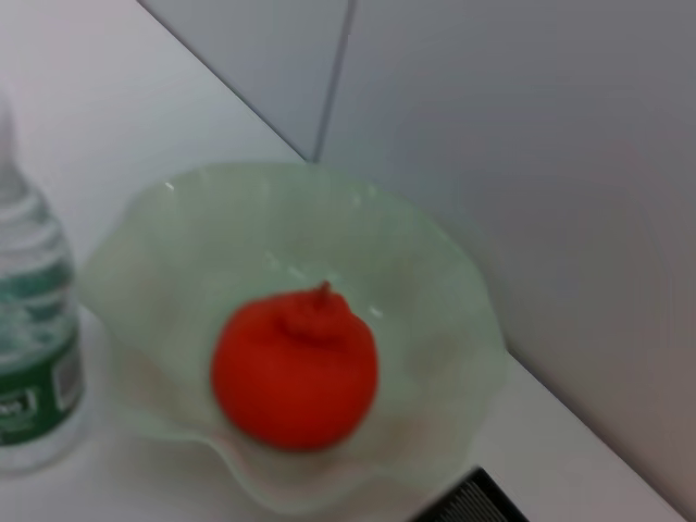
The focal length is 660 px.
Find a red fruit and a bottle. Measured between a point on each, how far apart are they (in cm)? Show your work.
Red fruit: pixel (294, 374), depth ≈ 31.2 cm
Bottle: pixel (41, 413), depth ≈ 27.3 cm
Offset across the image ≈ 10.0 cm
Depth offset = 31.2 − 27.3 = 3.9 cm
Straight-line distance = √(offset across the image² + depth offset²) = √(10.0² + 3.9²) = 10.7 cm
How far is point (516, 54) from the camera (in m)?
0.34
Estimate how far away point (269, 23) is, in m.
0.48
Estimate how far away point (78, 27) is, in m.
0.56
